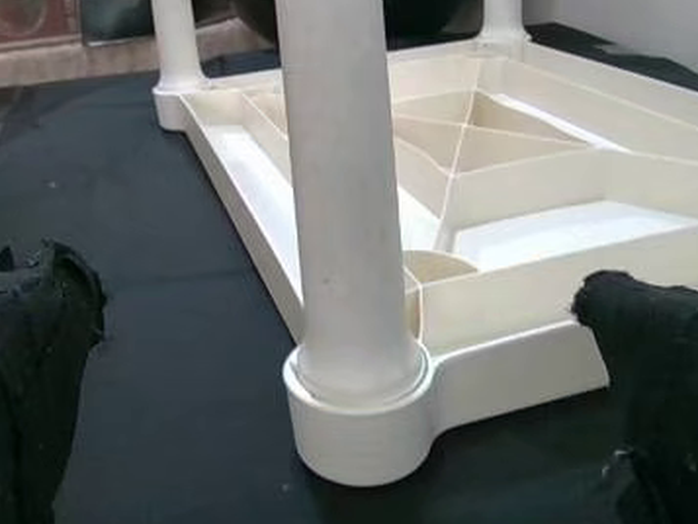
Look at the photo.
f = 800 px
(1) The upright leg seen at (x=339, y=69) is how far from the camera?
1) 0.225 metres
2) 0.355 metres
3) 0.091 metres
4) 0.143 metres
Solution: 1)
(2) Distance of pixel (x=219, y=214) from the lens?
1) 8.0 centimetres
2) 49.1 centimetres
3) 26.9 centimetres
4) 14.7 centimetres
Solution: 2)
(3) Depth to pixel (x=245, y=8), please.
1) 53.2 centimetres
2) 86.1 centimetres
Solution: 2)
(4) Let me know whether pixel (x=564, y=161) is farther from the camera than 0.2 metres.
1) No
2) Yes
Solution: 2)
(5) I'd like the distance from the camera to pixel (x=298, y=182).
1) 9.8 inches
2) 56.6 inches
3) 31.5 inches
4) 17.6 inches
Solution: 1)
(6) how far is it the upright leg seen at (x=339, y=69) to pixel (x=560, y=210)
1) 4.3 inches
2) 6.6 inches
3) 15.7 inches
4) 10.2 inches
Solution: 4)
